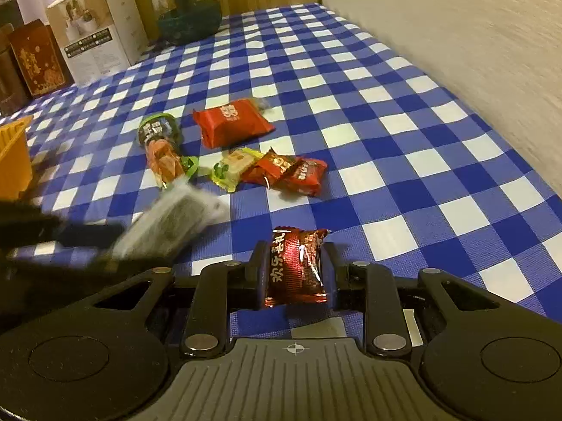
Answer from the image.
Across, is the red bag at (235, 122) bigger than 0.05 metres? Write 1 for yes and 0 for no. 0
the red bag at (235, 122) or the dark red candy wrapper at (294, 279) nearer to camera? The dark red candy wrapper.
